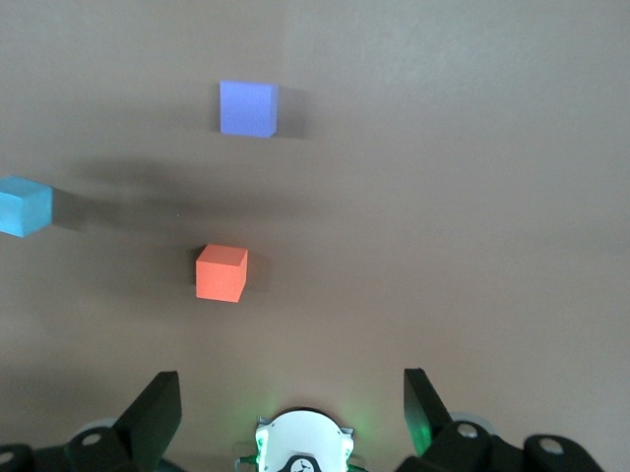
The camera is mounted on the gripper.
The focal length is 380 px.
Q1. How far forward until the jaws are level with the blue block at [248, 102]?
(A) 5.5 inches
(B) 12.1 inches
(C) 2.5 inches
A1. B

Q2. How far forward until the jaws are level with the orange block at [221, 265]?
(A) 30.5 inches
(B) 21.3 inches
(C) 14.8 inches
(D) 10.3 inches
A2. C

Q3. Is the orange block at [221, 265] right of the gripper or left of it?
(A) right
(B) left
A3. B

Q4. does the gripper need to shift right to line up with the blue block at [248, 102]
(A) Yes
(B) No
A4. B

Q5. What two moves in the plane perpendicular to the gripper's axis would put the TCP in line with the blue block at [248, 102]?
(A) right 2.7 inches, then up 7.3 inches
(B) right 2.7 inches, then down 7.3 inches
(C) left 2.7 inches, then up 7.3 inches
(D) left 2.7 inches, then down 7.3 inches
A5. C

